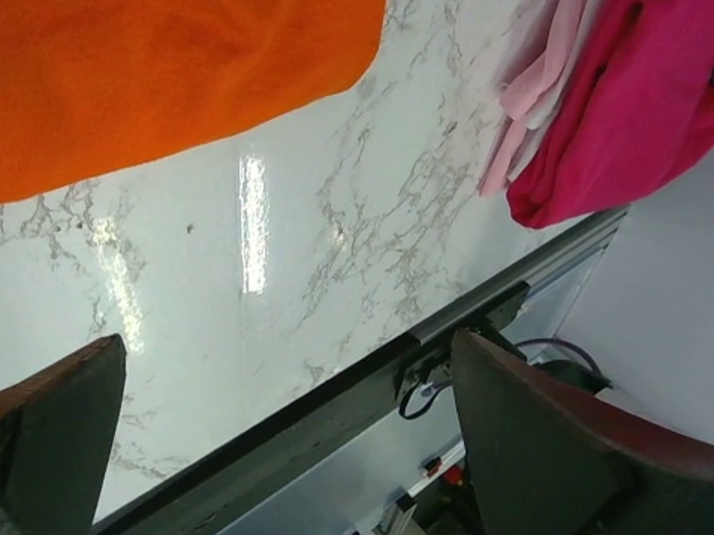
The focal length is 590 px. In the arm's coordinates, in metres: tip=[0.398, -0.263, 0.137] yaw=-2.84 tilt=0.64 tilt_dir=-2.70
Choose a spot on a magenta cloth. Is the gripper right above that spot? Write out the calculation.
Magenta cloth: pixel (639, 117)
Spot straight below the gripper: (125, 165)
Offset right in the picture ≈ 0.331 m
Offset up in the picture ≈ -0.086 m, ignoring height (the point only appears above the landing spot because of the viewpoint)
Picture right, in the arm's axes = (cos(yaw), sin(yaw)) = (cos(-2.84), sin(-2.84)) = (-0.955, -0.297)
Picture up, in the arm's axes = (-sin(yaw), cos(yaw)) = (0.297, -0.955)
Move = offset right × picture right + offset up × picture up = 0.331 × (-0.955, -0.297) + (-0.086) × (0.297, -0.955) = (-0.342, -0.016) m
New position = tip + move = (0.398, -0.263) + (-0.342, -0.016) = (0.056, -0.279) m
Length of the move = √((-0.342)² + (-0.016)²) = 0.342 m
Lined up (within 0.02 m)? 0.342 ≥ 0.02, so no
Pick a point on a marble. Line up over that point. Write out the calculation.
Marble: pixel (255, 260)
Spot straight below the gripper: (125, 165)
Offset right in the picture ≈ 0.070 m
Offset up in the picture ≈ -0.117 m
Picture right, in the arm's axes = (cos(yaw), sin(yaw)) = (cos(-2.84), sin(-2.84)) = (-0.955, -0.297)
Picture up, in the arm's axes = (-sin(yaw), cos(yaw)) = (0.297, -0.955)
Move = offset right × picture right + offset up × picture up = 0.070 × (-0.955, -0.297) + (-0.117) × (0.297, -0.955) = (-0.102, 0.091) m
New position = tip + move = (0.398, -0.263) + (-0.102, 0.091) = (0.296, -0.172) m
Length of the move = √((-0.102)² + 0.091²) = 0.137 m
Lined up to begin with (within 0.02 m)? 0.137 ≥ 0.02, so no
